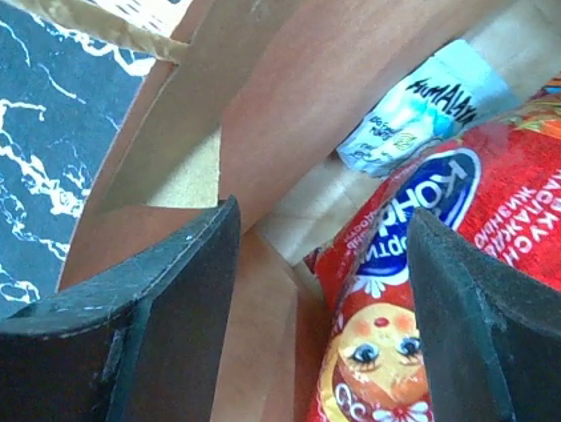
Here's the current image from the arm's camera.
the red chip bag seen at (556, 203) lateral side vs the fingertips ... right
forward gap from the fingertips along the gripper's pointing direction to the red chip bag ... 1.4 in
